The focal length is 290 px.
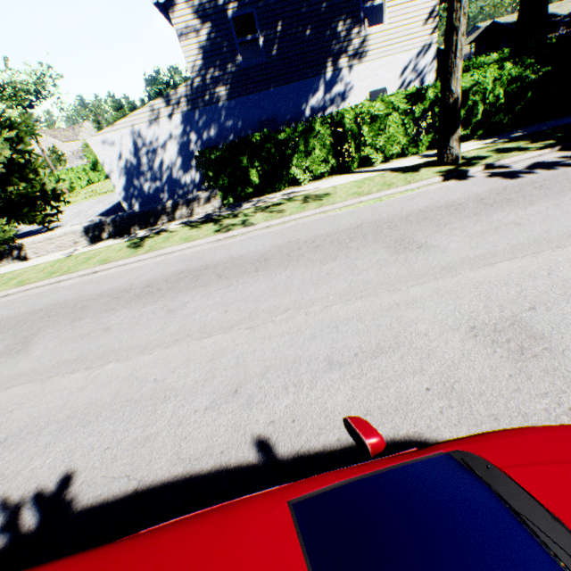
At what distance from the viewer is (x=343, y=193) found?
9.01 meters

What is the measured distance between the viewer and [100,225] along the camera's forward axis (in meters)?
10.6

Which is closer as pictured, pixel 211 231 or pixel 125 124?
pixel 211 231

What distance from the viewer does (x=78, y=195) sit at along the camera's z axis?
2797 centimetres

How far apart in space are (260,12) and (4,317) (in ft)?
43.2

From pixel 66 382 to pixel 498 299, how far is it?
254 inches

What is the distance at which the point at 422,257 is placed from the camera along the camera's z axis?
16.8ft

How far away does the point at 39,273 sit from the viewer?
9211mm

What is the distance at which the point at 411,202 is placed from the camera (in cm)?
743

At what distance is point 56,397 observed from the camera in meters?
4.22

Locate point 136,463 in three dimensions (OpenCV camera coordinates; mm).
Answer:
(-1590, 1906, 3057)

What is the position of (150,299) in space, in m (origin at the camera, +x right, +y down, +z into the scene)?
(-2.92, 0.30, 6.17)

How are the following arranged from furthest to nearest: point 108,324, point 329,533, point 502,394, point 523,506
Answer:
point 108,324 > point 502,394 > point 523,506 > point 329,533

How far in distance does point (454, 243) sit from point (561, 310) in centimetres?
213

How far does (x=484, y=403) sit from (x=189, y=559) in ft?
9.44

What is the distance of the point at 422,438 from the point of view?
8.62 feet

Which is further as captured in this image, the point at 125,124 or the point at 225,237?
the point at 125,124

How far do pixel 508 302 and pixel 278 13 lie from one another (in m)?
13.1

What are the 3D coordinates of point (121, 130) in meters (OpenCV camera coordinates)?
(-6.98, -6.60, 12.17)

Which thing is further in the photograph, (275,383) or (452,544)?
(275,383)

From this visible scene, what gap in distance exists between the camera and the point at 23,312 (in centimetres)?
714

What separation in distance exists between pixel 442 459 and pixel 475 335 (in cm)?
247

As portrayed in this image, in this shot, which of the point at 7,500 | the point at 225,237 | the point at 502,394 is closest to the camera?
the point at 502,394
